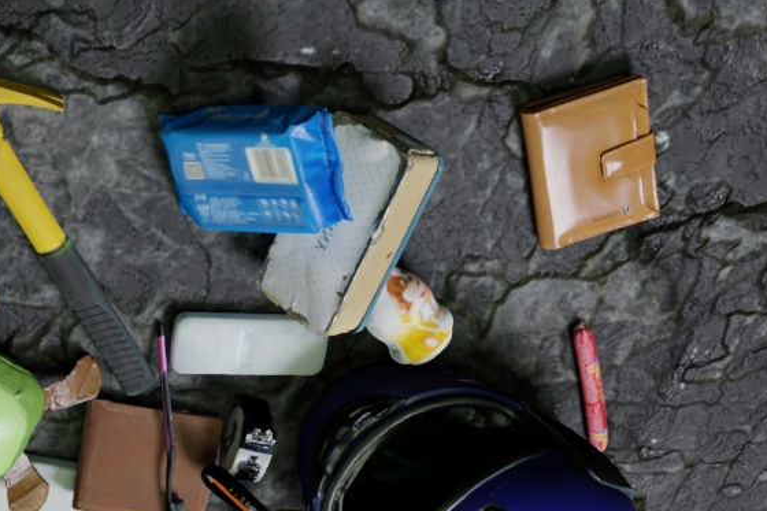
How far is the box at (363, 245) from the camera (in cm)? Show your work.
Edges: (395, 126), (300, 323)
Physical size ≈ 17.3 cm
Size in pixels = √((395 − 300)² + (323 − 126)²) = 219 px
Focal length ≈ 1260 px
Distance from the camera = focal length × physical size / size in pixels = 1260 × 17.3 / 219 = 99.5 cm
